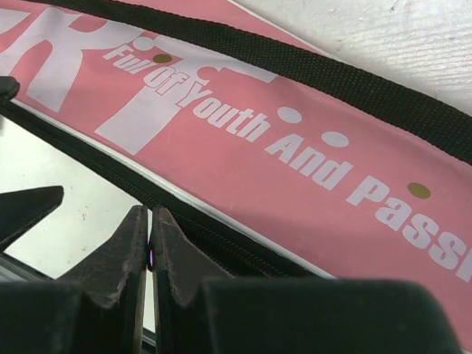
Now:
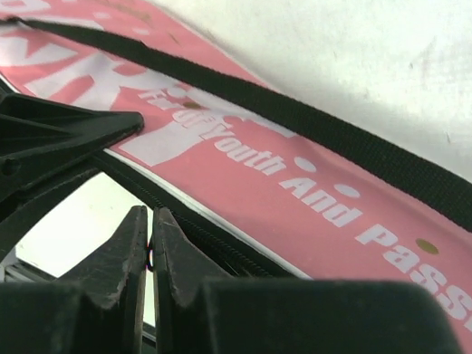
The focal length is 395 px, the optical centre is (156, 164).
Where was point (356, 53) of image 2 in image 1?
out of view
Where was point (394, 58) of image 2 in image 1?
[372, 1]
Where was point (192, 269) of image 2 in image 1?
on the gripper
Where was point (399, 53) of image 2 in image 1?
out of view
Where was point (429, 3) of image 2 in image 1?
out of view
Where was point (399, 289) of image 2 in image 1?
on the gripper
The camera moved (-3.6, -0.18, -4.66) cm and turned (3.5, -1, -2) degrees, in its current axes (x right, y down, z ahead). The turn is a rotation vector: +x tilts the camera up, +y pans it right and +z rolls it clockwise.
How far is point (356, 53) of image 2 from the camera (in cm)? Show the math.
Match in image 1: out of view, so can't triangulate
Depth: about 30.8 cm
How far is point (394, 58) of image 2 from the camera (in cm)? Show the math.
Match in image 1: (372, 1)
Lens distortion: small
Without the rotation = (372, 1) rotated by (-3.5, 1, 2) degrees = (381, 35)
Disparity in y = 35 - 58 = -23 px
Pixels from centre = 35 - 164 = -129 px
Depth = (focal length * move down - pixels from centre * move ahead) / disparity = (395 * (-0.18) - (-129) * (-4.66)) / (-23) = (-71.1 - 601.14) / (-23) = -672.24 / (-23) = 29.2 cm
